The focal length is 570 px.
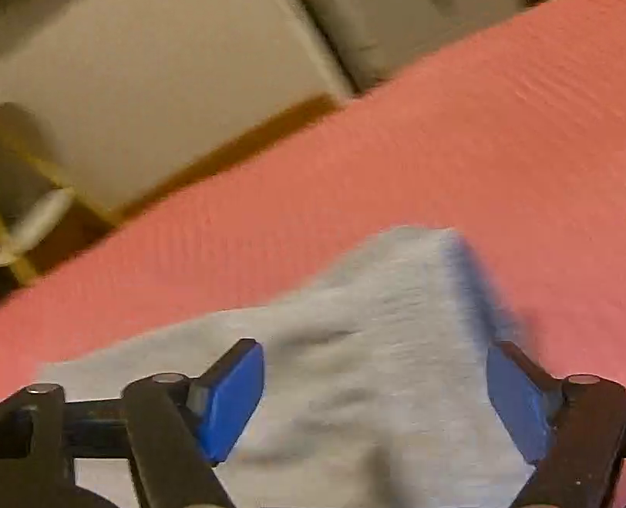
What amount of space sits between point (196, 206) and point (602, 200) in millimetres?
450

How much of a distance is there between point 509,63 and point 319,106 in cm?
173.9

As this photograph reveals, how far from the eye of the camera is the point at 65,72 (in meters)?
2.034

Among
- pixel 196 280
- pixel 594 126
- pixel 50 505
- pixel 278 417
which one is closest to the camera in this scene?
pixel 50 505

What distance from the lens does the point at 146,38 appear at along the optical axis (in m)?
2.004

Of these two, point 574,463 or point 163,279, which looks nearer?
point 574,463

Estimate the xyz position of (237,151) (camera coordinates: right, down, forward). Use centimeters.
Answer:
(-31.3, -41.4, 228.4)

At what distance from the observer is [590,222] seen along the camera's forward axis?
13.15 inches

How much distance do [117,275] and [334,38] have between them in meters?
1.469

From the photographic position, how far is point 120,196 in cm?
234.9

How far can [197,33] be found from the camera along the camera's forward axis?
2015 millimetres

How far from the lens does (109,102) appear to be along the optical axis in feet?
6.968

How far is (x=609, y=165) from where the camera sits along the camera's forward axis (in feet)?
1.168

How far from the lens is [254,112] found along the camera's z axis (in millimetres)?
2203

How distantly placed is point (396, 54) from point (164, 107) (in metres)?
0.989

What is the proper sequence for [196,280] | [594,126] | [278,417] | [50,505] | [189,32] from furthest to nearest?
[189,32] > [196,280] > [594,126] > [278,417] > [50,505]

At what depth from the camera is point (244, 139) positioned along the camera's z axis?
2261 mm

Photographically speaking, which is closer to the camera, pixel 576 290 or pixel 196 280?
pixel 576 290

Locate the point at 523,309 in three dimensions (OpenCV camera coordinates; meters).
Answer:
(0.124, 0.034, 0.320)

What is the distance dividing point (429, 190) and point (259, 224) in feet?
0.581

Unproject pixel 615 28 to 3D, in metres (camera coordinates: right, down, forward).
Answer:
(0.289, -0.217, 0.463)

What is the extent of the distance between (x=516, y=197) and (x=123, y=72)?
2016mm

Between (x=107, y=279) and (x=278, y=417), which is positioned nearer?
(x=278, y=417)
